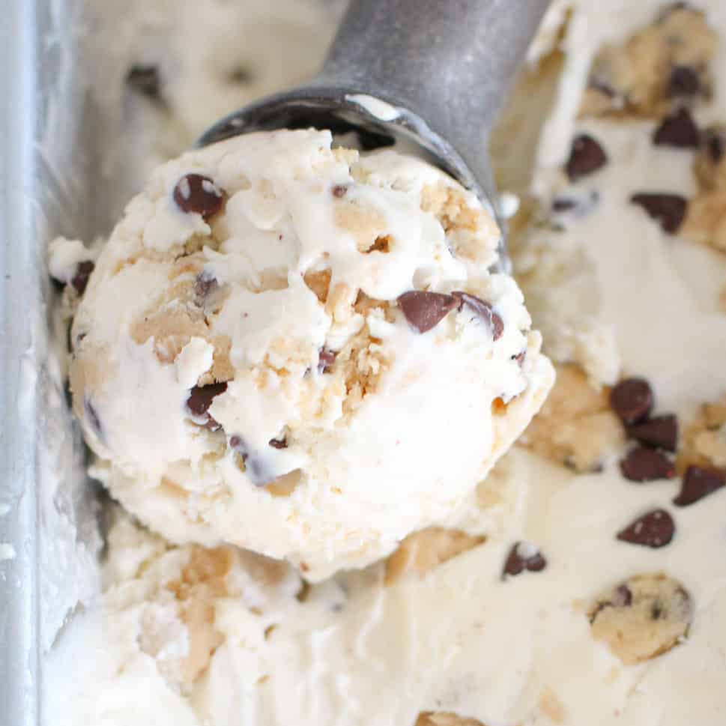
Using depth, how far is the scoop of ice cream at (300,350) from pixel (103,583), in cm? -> 4.5
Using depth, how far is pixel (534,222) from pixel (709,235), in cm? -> 2.5
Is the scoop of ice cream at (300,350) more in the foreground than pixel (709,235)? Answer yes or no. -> yes
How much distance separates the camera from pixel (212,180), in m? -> 0.190
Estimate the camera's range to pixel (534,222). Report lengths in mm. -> 232
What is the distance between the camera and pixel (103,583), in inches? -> 8.0
